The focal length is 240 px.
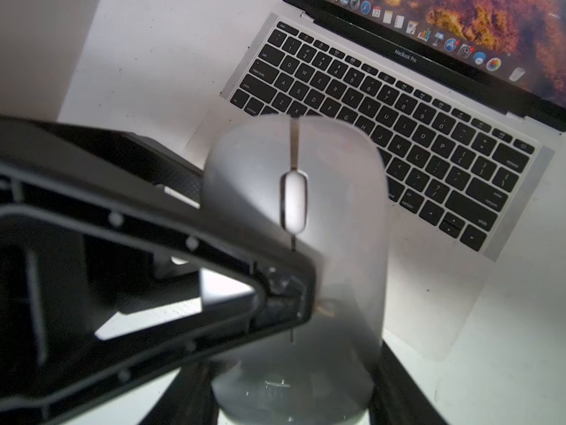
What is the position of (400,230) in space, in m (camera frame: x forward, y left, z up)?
(0.214, -0.109, -0.016)

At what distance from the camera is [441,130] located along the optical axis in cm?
21.6

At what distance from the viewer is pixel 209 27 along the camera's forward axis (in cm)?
28.8

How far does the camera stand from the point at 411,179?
8.53 inches

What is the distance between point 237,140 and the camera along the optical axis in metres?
0.072

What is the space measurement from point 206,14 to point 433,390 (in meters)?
0.435

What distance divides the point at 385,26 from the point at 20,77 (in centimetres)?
46.6

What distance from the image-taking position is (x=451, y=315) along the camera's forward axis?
198 millimetres

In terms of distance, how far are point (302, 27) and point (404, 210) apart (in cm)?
21.3

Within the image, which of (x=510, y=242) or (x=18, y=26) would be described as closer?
(x=510, y=242)

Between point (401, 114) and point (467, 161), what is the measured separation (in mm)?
72

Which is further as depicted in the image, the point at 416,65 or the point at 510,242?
the point at 416,65

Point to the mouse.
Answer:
(342, 207)

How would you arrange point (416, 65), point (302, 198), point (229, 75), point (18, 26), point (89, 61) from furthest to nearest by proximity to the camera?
point (18, 26)
point (89, 61)
point (229, 75)
point (416, 65)
point (302, 198)

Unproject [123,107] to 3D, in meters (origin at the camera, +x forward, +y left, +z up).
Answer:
(0.298, 0.191, 0.118)

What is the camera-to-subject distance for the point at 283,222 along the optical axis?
0.067 metres

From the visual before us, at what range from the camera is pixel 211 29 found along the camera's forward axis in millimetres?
287

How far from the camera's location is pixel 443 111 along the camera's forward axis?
8.59 inches
